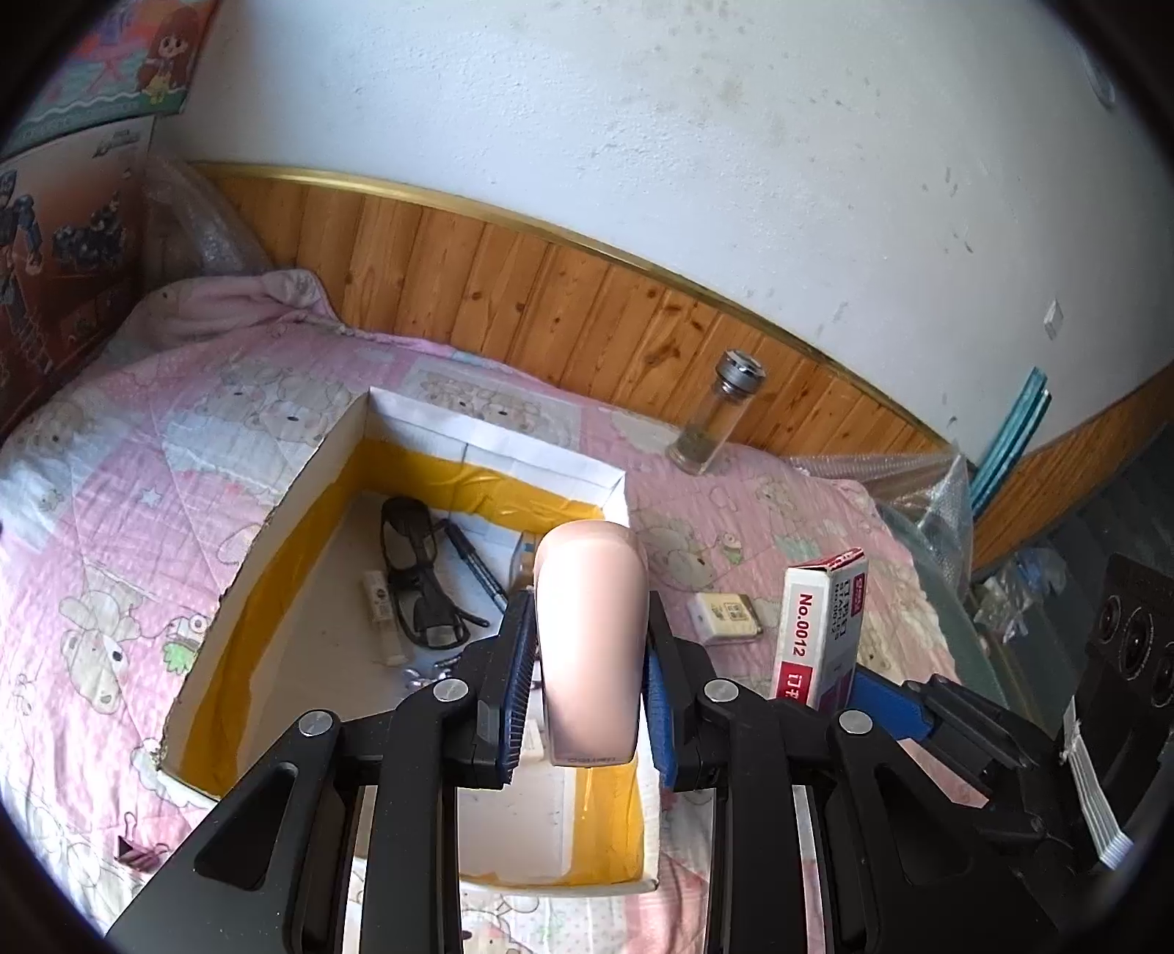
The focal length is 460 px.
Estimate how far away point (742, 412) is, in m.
0.606
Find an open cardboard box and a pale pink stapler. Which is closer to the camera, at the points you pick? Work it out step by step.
Open cardboard box: at (507, 448), depth: about 35.3 cm
Pale pink stapler: at (591, 638), depth: about 8.8 cm
Comparison: 8.8 < 35.3
Closer to the camera: pale pink stapler
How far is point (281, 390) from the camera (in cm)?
44.5
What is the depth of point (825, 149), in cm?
46.1
